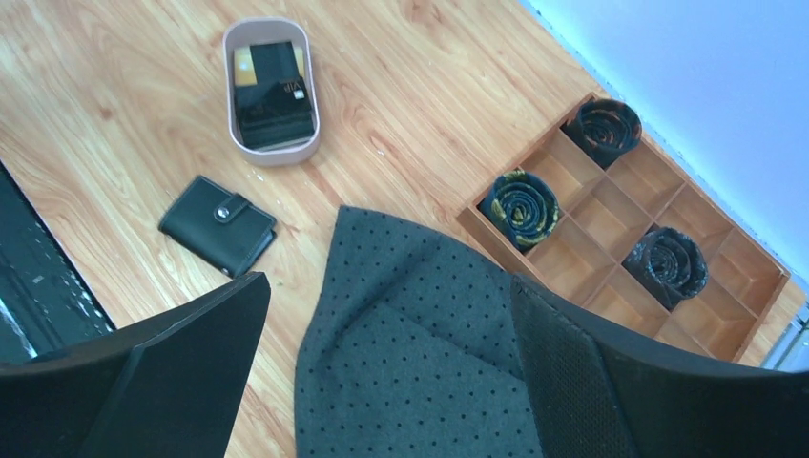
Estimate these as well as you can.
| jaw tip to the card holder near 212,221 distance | 36cm. |
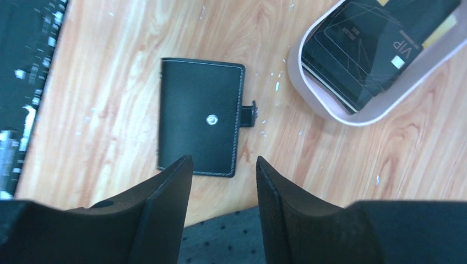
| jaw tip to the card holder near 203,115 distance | 8cm. |
